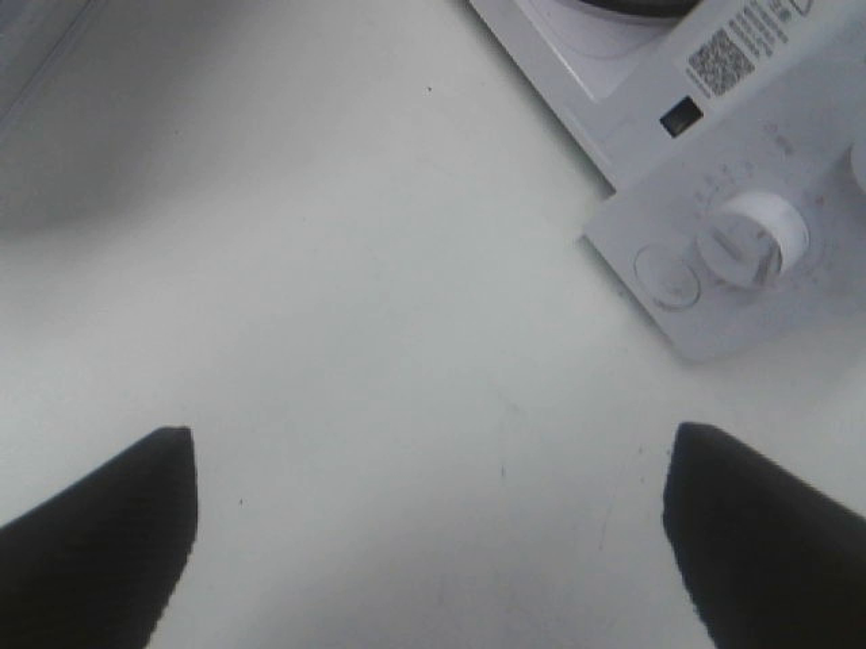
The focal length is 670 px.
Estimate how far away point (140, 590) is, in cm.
9.8
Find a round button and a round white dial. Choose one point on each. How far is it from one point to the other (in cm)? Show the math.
Round button: at (669, 280), depth ≈ 33.1 cm
Round white dial: at (753, 239), depth ≈ 25.9 cm
Difference in the image plane ≈ 1.5 cm
Depth difference = 33.1 - 25.9 = 7.2 cm
Straight-line distance = sqrt(difference in the image plane^2 + depth difference^2) = sqrt(1.5^2 + 7.2^2) = 7.4 cm
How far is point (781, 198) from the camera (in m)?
0.258
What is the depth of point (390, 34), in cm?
38.7
